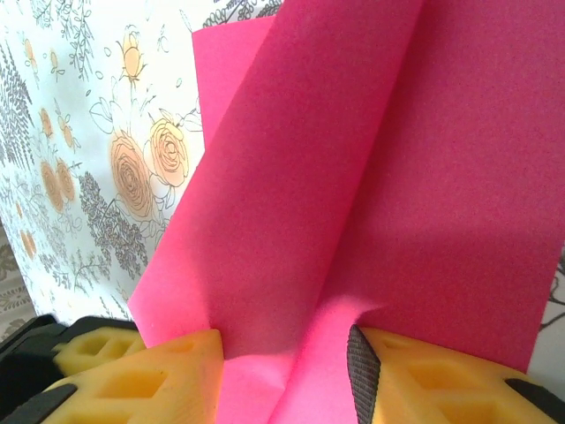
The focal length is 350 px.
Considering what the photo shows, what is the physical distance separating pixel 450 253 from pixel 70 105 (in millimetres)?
206

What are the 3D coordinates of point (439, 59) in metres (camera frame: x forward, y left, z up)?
(0.061, -0.028, 0.027)

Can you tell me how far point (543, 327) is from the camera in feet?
0.203

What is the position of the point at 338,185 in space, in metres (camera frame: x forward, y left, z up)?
(0.076, -0.012, 0.006)

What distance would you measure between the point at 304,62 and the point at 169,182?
0.292ft

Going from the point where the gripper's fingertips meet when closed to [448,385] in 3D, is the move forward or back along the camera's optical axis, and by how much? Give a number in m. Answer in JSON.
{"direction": "back", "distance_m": 0.025}

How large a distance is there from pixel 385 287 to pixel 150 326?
7.1cm

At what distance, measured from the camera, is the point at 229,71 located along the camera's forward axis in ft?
0.314

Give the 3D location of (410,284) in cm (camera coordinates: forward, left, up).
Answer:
(7.6, -2.8, -1.6)

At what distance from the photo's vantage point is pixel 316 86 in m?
0.067

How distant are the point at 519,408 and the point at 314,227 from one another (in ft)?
0.159

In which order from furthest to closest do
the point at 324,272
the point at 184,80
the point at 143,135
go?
the point at 143,135, the point at 184,80, the point at 324,272

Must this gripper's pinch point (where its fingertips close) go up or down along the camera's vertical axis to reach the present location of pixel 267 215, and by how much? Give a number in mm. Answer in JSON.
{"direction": "up", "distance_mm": 35}

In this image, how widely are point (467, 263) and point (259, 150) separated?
0.048 metres

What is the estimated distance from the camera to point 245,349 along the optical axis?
0.309ft

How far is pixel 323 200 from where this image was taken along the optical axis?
0.077 meters

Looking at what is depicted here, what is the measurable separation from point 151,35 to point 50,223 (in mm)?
253

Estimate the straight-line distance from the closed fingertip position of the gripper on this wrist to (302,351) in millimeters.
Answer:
9

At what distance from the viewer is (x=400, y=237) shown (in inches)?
2.92

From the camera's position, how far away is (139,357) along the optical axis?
0.239 feet

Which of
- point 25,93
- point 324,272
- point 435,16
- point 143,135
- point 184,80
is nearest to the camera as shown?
point 435,16

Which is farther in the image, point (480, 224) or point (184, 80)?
point (184, 80)

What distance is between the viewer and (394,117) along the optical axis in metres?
0.069

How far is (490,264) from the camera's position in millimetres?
65

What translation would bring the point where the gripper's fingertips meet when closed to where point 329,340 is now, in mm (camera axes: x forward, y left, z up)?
(1, -11, 0)

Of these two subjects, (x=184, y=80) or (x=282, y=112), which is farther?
(x=184, y=80)
